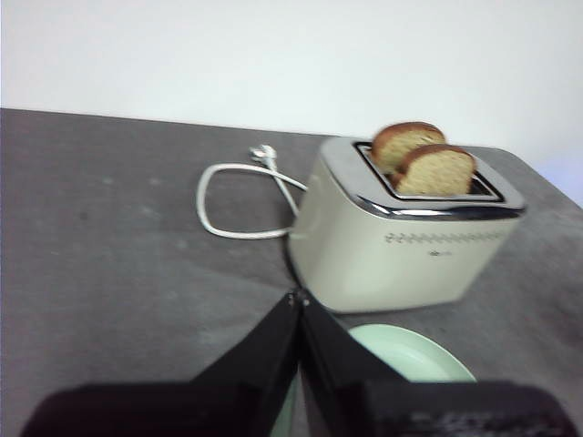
Prompt: Find the depth of the toaster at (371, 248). Answer in centimetres. A rough figure will do. Don't use digits.
Response: Forty-four centimetres

Prompt: What about the plate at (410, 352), within 30 centimetres of the jaw tips?
Response: No

Prompt: Is the bread at (399, 138) inside 70 centimetres of the manipulator's finger tips?
Response: Yes

Prompt: How far sideways must you move the gripper to be aligned with the toaster? Answer in centimetres. A rough figure will do. Don't use digits.
Response: Right: eight centimetres

